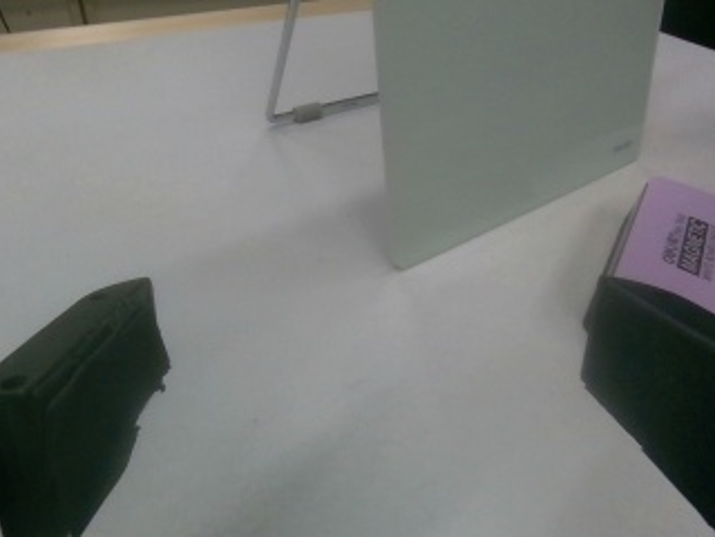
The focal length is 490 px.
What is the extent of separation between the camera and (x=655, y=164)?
331 mm

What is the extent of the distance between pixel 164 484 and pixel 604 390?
0.402ft

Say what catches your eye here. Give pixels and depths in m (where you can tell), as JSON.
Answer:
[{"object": "thin wire stand", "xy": [298, 108]}, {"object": "eraser", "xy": [700, 249], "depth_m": 0.220}, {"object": "board", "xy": [508, 115], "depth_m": 0.234}]

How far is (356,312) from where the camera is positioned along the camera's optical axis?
7.93 inches

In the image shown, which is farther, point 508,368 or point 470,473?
point 508,368

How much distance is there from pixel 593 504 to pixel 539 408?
0.112 feet

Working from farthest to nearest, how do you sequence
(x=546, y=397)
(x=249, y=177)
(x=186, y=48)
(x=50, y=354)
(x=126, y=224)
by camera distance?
(x=186, y=48)
(x=249, y=177)
(x=126, y=224)
(x=546, y=397)
(x=50, y=354)

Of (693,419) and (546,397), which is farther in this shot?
(546,397)

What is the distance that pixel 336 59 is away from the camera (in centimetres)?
38.7

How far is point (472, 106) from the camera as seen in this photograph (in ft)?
0.71

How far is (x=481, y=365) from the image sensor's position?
192 mm

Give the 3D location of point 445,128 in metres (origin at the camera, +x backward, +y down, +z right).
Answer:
(-0.211, -0.060, 0.037)

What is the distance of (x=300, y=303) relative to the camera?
0.20 meters

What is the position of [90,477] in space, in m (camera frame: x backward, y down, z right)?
(-0.065, 0.029, -0.037)

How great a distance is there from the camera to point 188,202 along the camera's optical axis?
0.24 metres

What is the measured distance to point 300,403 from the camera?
168 mm

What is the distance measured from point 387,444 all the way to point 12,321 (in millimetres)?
145
